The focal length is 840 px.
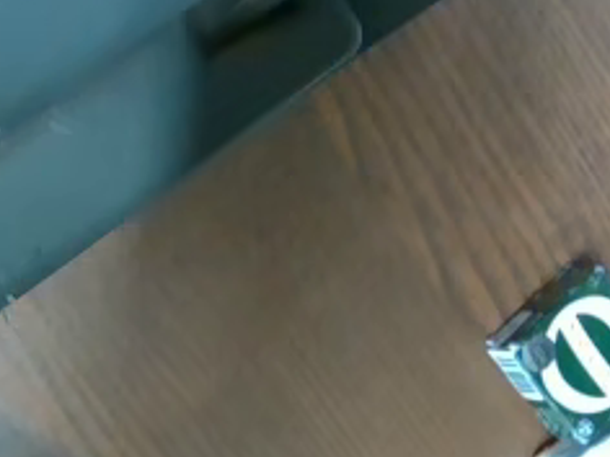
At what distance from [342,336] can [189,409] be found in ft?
0.267

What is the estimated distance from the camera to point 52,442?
35.5 cm

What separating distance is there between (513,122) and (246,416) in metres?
0.196

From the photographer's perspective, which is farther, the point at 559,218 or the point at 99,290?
the point at 559,218

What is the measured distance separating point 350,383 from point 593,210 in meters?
0.156

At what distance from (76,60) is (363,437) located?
0.222 m

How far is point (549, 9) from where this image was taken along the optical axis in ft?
1.501

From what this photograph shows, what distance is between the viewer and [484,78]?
0.442 meters

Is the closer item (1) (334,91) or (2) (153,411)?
(2) (153,411)

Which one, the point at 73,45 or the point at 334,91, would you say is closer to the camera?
the point at 73,45

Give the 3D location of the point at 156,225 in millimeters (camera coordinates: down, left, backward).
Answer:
(-1, 67, -376)

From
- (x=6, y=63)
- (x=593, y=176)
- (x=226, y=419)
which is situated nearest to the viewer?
(x=6, y=63)

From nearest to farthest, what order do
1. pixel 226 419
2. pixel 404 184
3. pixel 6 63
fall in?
pixel 6 63 < pixel 226 419 < pixel 404 184

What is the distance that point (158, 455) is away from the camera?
373 mm

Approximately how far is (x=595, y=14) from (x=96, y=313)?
0.959 ft

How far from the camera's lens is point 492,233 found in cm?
44.2

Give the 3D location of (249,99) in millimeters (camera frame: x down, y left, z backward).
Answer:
(-18, 8, -122)

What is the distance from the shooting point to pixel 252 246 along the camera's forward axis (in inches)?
15.48

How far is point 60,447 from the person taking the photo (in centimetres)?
35.6

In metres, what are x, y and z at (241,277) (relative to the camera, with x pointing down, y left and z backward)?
(0.023, 0.030, -0.391)

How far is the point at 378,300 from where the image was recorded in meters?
0.417

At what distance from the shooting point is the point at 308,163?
0.405 meters

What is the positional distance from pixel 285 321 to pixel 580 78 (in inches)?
7.71
